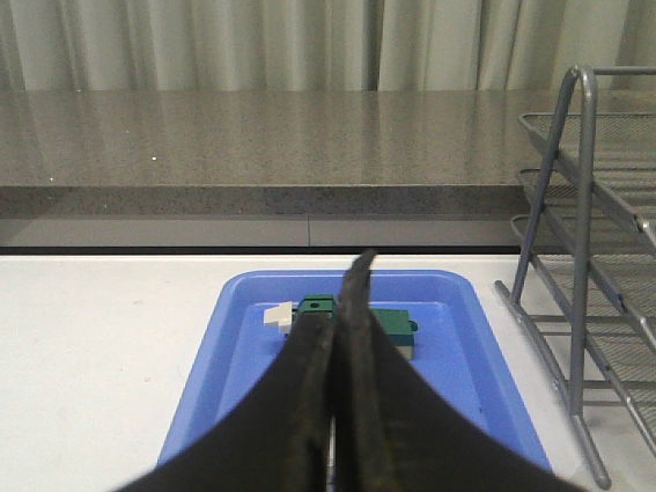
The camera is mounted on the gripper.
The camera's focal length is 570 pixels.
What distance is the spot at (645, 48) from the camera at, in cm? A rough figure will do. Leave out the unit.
120
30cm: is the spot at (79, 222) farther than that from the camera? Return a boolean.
true
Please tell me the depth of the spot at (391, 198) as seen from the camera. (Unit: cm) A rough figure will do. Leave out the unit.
70
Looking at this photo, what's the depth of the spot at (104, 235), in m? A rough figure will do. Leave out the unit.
0.74
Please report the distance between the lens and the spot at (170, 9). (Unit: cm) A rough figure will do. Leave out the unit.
116
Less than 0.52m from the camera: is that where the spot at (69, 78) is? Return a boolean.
false
